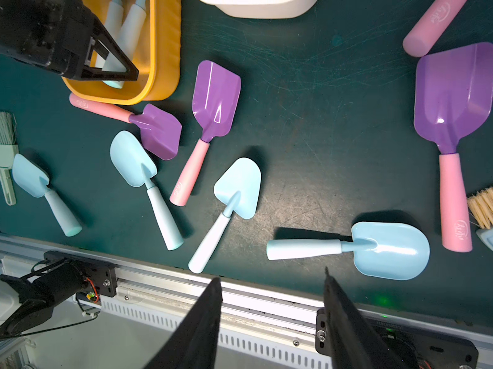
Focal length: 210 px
The left/right gap between the gripper fingers and the purple shovel at [456, 72] measures 19.1 cm right.
The left-right offset of the yellow box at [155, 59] with respect to the end effector is 13.6 cm left.
The yellow box lies ahead of the gripper tips, along the gripper axis, by 21.4 cm.
The purple shovel at [456, 72] appears at a camera distance of 21.3 cm.
